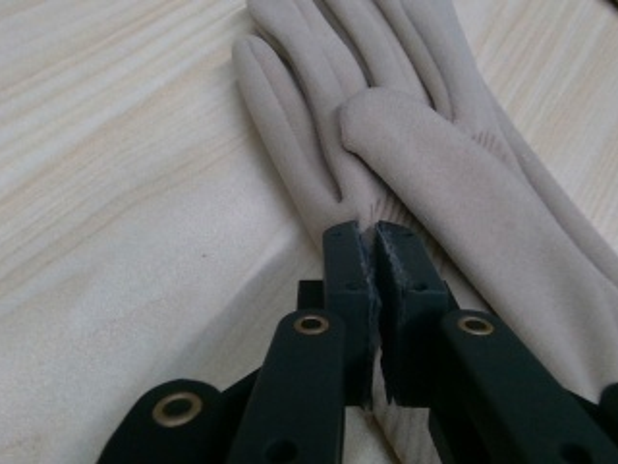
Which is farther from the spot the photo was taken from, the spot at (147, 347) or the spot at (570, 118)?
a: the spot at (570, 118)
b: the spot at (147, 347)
a
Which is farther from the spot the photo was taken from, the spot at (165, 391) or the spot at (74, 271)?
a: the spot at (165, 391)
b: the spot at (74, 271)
b
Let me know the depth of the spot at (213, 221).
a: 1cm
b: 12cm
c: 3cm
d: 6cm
b
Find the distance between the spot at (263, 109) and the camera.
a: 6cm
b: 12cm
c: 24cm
b
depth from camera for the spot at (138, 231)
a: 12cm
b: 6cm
a
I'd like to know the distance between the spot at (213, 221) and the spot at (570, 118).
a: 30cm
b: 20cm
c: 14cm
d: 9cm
c
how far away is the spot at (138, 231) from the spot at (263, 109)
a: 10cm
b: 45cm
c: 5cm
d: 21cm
c
